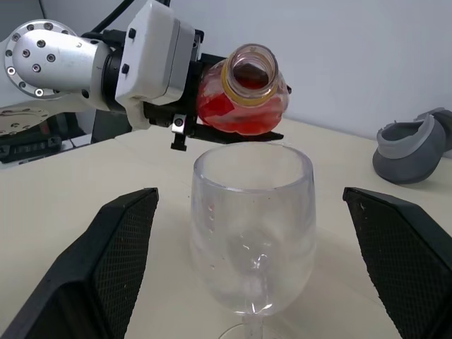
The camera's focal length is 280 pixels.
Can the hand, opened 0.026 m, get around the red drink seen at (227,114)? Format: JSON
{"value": false}
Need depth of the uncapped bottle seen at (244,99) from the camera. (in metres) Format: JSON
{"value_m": 0.151}
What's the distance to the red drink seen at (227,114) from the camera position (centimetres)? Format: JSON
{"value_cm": 16.4}
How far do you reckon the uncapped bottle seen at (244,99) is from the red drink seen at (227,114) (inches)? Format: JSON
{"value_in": 0.6}
